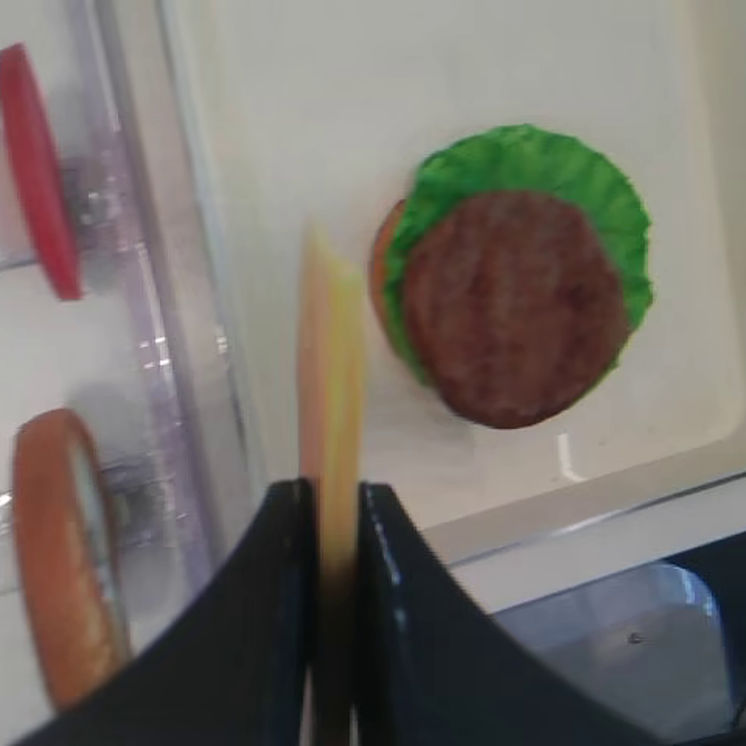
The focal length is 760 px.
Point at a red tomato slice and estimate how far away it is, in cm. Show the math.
Pixel: (38, 171)
Edges: (5, 48), (67, 298)
Size in the image = √((67 − 5)² + (298 − 48)²) = 258 px
True size ≈ 7.8 cm
Depth = focal length × true size ÷ size in the image = 760 × 7.8 ÷ 258 = 23.0 cm
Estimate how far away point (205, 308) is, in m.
0.311
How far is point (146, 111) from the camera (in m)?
0.302
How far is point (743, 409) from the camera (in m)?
0.362
